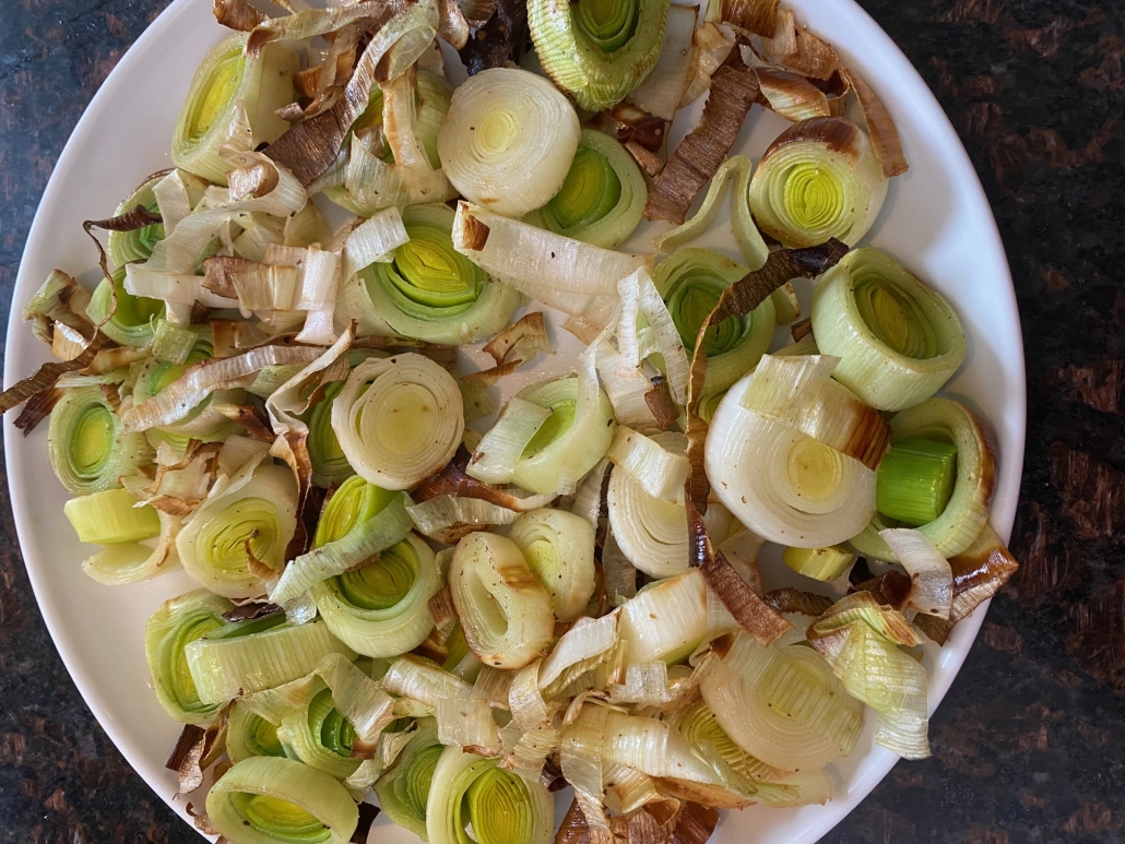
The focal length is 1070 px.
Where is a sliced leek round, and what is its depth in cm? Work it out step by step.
Location: (429, 288)
Opposite edges: (358, 274), (518, 304)
Span in the image = √((518 - 358)² + (304 - 274)²) = 163 px
Actual span ≈ 4.1 cm
Depth = focal length × actual span / span in the image = 1070 × 4.1 / 163 = 26.9 cm
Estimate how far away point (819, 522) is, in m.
0.25
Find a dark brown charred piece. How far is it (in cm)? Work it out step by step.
Location: (703, 144)
Opposite edges: (660, 218), (748, 69)
Span in the image = √((748 - 660)² + (218 - 69)²) = 173 px
Actual span ≈ 4.2 cm
Depth = focal length × actual span / span in the image = 1070 × 4.2 / 173 = 26.0 cm
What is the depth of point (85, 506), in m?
0.29
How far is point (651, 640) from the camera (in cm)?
25.4
